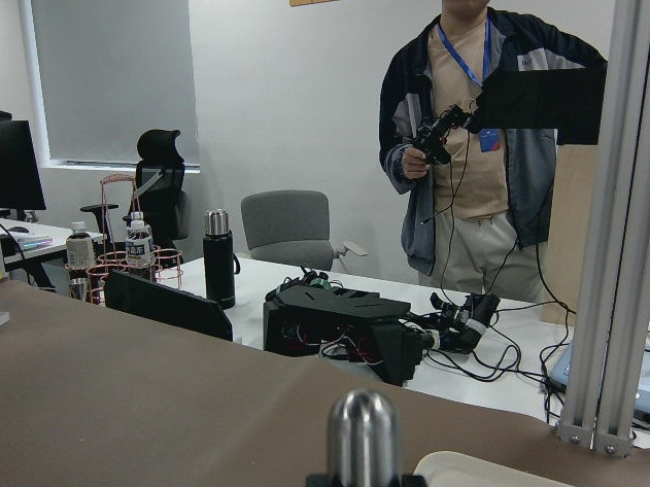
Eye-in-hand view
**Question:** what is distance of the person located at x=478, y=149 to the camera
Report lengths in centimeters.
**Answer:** 134.7 centimeters.

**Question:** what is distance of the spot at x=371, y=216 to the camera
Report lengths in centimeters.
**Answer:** 259.7 centimeters.

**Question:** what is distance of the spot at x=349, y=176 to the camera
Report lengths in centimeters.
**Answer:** 260.0 centimeters.

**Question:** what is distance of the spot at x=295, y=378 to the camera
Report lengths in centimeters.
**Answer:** 65.2 centimeters.

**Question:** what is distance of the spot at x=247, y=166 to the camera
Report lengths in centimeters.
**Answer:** 290.7 centimeters.

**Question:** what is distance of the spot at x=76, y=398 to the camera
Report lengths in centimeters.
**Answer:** 61.1 centimeters.

